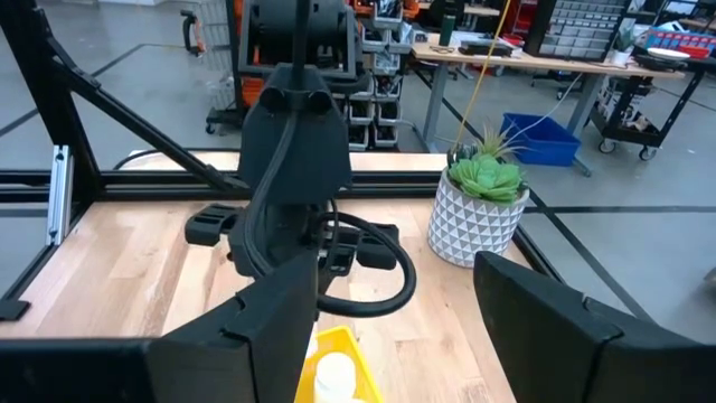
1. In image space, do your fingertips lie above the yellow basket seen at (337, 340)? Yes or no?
yes
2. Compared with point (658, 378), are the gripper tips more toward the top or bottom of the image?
top
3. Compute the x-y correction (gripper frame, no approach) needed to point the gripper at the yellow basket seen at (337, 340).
left: 38 mm, then down: 240 mm
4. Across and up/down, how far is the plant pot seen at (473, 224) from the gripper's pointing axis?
right: 149 mm, then down: 150 mm
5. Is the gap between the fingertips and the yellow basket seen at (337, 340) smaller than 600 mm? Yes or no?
yes
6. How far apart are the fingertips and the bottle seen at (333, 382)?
roughly 268 mm
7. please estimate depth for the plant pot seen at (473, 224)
roughly 511 mm
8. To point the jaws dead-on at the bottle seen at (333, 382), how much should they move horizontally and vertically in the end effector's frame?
left: 35 mm, then down: 214 mm
